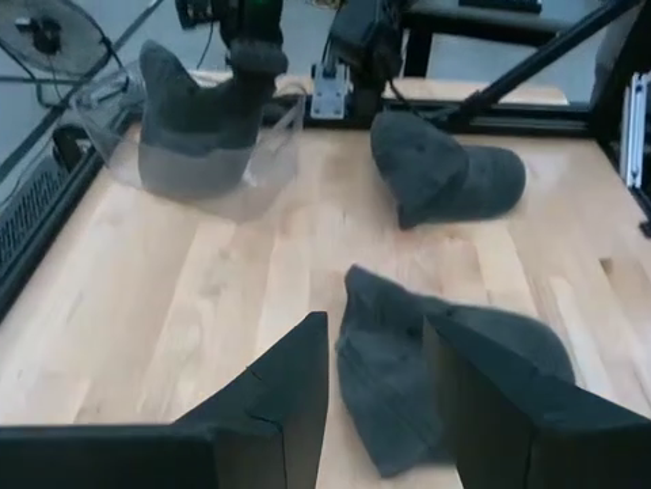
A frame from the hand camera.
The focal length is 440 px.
Question: For the point at 545,49 and the point at 18,171, whose distance to the camera is larger? Answer in a sentence.
Answer: Of the point at 545,49 and the point at 18,171, the one with the larger depth is the point at 18,171.

Question: Need the closer of the point at 71,160 and the point at 11,325 to the camera. Answer in a sentence.
Answer: In this photo, of the point at 71,160 and the point at 11,325, the one closer to the camera is the point at 11,325.

Question: distance from camera to the point at 183,345? Answer in a sentence.
Answer: The z-distance from the camera to the point at 183,345 is 16.3 inches.

Question: How far is the point at 153,281 from where the picture was taken? Answer in a sentence.
Answer: The distance between the camera and the point at 153,281 comes out to 18.4 inches.

Question: Camera distance of the point at 404,205? Answer in a sentence.
Answer: The z-distance from the camera to the point at 404,205 is 20.3 inches.

Question: Determine the distance from the point at 153,281 to the point at 18,171. Answer in a sentence.
Answer: The distance of the point at 153,281 from the point at 18,171 is about 78.0 inches.

